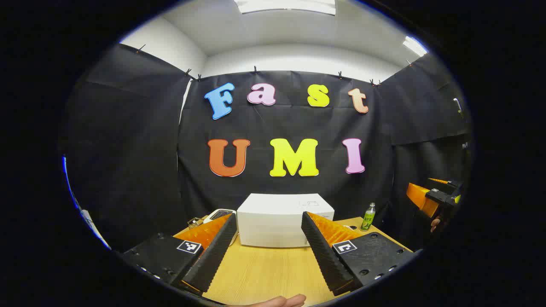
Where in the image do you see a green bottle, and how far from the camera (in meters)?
[368,217], 0.500 meters

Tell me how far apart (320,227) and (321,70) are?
1.360m

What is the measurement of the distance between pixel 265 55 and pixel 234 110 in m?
0.772

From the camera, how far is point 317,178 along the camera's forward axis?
859mm

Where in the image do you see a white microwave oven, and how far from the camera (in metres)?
(279,224), 0.459 metres

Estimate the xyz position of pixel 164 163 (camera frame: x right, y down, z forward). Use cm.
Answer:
(-73.1, 5.4, 72.8)

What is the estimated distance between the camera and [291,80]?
93.6 cm

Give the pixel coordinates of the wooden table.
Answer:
(264, 273)

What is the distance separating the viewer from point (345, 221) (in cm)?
70.7

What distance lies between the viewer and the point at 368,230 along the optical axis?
49.2cm

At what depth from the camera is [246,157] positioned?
900 mm

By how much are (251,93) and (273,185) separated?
78.9 centimetres

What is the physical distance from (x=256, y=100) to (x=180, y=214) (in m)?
1.138

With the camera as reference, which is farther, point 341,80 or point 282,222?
point 341,80

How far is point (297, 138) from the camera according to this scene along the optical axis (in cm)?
90.7

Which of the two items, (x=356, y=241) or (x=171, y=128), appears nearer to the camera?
(x=356, y=241)

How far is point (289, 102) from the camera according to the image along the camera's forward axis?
3.037 ft

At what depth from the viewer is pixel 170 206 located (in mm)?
710

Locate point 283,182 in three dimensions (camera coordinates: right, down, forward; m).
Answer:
(0.083, 0.196, 0.883)
